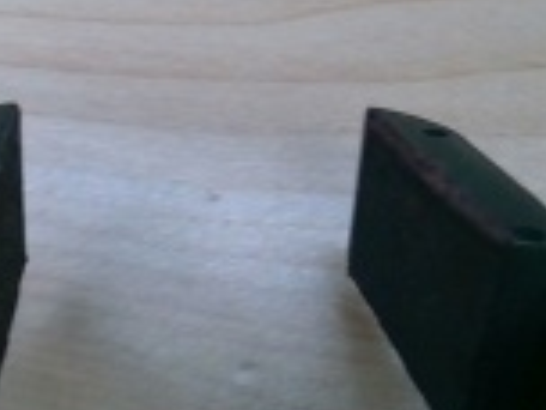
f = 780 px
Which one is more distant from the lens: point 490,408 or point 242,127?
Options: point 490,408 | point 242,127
point 242,127
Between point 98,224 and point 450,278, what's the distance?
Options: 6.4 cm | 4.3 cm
6.4 cm
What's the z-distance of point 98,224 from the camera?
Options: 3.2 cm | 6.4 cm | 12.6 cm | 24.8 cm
12.6 cm
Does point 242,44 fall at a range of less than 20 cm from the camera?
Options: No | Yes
Yes
